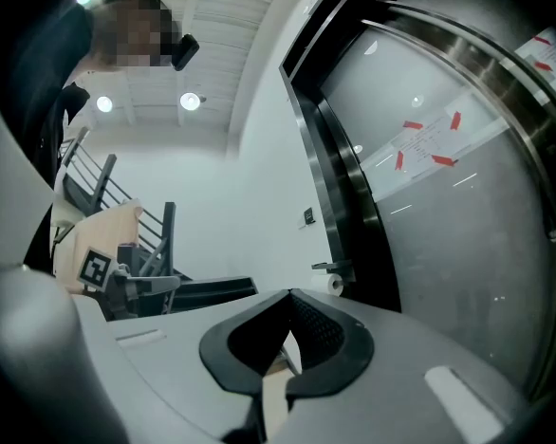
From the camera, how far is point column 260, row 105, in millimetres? about 2088 mm
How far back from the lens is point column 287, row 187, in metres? about 1.154 m
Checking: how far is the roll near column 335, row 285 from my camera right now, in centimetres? about 51.8 cm
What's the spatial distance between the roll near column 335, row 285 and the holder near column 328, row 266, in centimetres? about 8.2 cm
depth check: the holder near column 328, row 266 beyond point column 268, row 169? nope
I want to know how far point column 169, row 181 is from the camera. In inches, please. about 134.8 in
